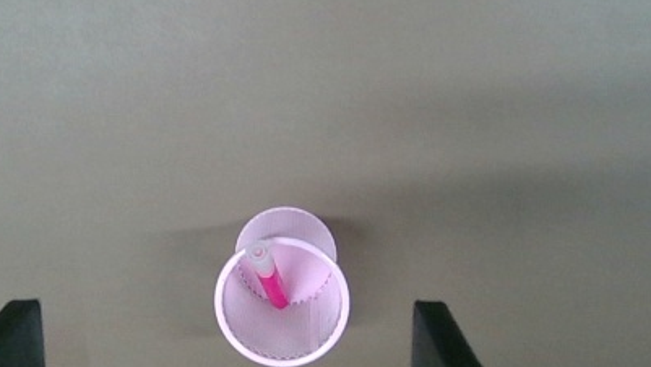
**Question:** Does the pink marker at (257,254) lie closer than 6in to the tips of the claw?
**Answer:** no

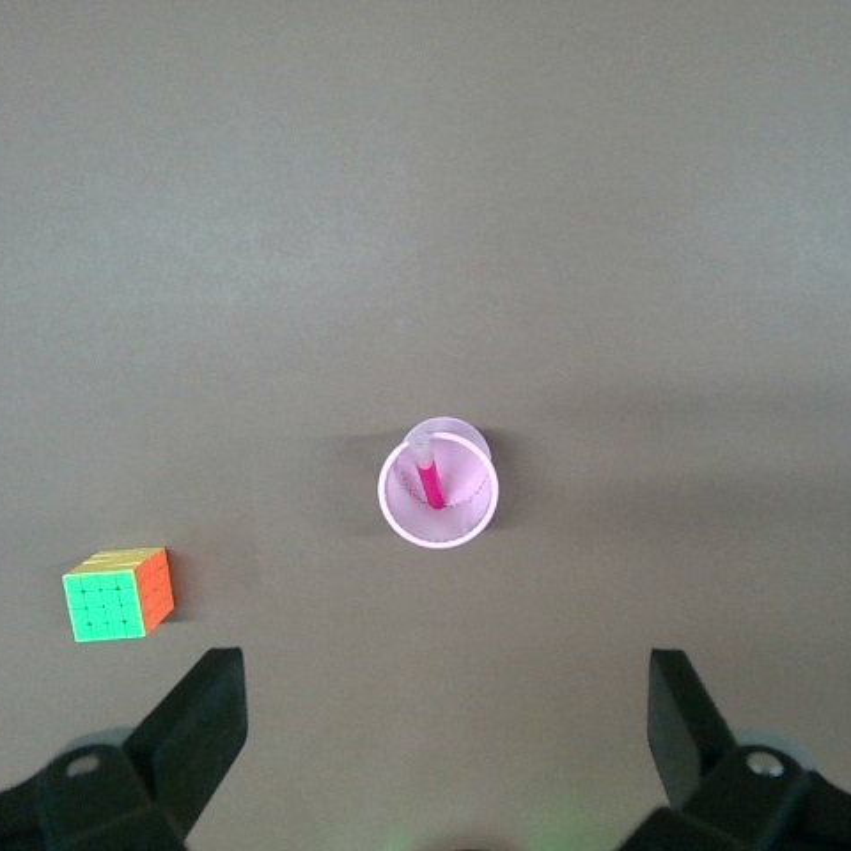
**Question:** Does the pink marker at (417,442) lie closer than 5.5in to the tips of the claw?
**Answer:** no

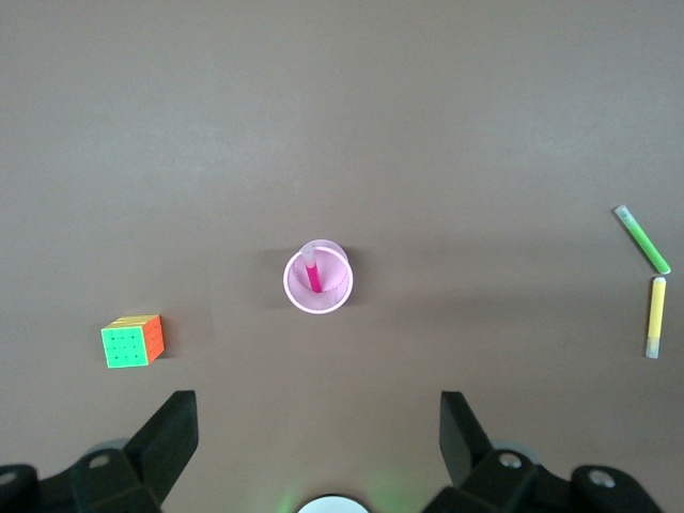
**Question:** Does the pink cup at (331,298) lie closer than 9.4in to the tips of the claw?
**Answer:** no

